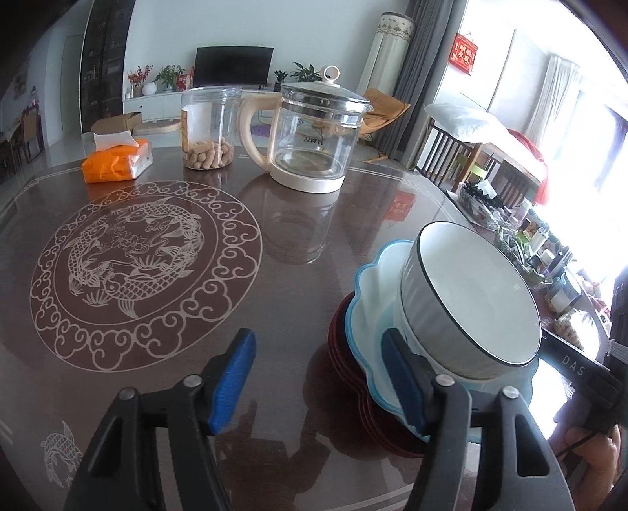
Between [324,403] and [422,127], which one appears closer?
[324,403]

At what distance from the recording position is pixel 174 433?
0.147 feet

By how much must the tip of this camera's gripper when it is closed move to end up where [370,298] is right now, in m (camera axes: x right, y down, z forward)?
(0.037, -0.016, 0.033)

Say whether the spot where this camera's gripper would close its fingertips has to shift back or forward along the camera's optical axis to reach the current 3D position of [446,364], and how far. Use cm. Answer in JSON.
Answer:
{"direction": "back", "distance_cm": 2.0}

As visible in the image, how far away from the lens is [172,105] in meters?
1.851

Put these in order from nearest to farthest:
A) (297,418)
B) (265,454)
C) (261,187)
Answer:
1. (265,454)
2. (297,418)
3. (261,187)

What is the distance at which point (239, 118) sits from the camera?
0.323 metres

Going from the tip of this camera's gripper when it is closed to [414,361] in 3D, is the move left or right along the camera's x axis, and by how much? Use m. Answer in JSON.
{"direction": "right", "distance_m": 0.038}

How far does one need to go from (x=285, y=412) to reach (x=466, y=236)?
195mm

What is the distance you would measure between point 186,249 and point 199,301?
0.079m

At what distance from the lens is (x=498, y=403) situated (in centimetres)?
5.6

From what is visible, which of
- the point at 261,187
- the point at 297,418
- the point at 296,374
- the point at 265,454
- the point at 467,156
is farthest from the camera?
the point at 467,156

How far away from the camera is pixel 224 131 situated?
0.357m

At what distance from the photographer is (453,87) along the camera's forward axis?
1.550 metres

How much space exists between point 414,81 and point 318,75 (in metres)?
1.051

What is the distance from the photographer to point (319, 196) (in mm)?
398

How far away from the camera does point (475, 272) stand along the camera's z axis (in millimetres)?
156

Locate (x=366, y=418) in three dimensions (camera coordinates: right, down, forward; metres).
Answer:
(0.032, 0.096, 0.135)

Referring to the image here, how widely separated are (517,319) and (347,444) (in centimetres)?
16.1

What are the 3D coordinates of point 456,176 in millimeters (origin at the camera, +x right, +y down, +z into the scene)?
(1175, -797, 1691)

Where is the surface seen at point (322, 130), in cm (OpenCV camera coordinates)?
(0.7, -21.9, 33.2)

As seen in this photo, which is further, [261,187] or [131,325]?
[261,187]

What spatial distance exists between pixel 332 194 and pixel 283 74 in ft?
8.403

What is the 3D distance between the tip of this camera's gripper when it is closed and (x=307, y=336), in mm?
93

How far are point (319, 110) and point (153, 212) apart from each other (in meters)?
0.285

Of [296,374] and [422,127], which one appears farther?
[422,127]

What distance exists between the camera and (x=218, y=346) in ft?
0.627
